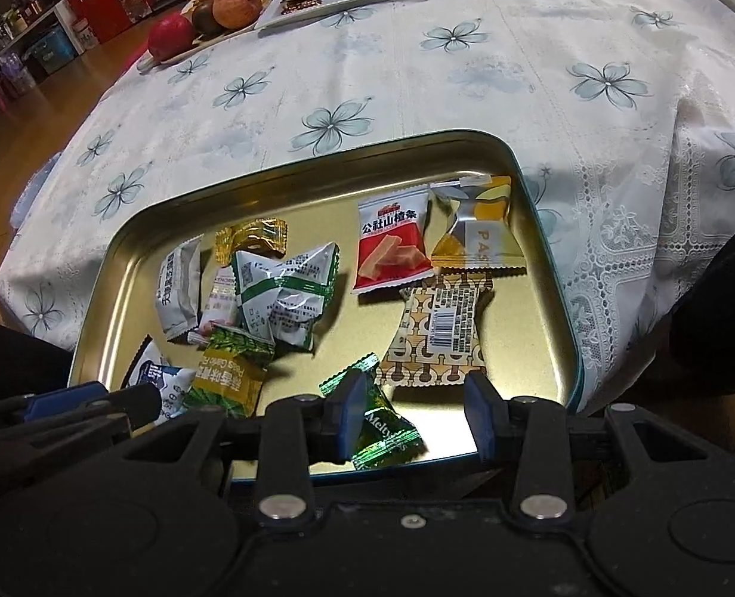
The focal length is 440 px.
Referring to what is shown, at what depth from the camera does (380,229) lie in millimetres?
271

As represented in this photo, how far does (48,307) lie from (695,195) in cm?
63.9

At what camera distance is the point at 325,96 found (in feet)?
1.324

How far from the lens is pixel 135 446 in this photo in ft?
0.244

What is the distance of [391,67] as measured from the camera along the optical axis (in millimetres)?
404

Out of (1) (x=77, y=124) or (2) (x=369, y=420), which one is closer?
(2) (x=369, y=420)

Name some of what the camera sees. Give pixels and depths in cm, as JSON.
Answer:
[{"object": "green foil candy", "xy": [384, 429], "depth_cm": 19.9}, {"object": "red packet", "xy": [389, 244], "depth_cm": 26.1}, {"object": "tray", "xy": [543, 262], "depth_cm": 22.2}, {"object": "brown patterned packet", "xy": [442, 325], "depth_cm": 21.0}]

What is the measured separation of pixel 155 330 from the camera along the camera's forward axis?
293 mm

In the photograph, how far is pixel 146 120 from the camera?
1.671 feet

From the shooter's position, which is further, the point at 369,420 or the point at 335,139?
the point at 335,139

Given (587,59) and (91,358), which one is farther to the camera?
(587,59)

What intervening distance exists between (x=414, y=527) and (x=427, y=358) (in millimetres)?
153

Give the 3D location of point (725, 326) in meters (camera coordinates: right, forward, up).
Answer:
(0.216, 0.207, -0.021)

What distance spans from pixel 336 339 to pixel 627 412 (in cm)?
18.5

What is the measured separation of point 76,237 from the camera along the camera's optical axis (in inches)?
16.10

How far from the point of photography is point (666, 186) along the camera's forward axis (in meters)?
0.260

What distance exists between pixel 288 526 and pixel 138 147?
1.767ft

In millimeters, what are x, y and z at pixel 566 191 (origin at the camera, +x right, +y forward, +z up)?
(137, 280, 74)
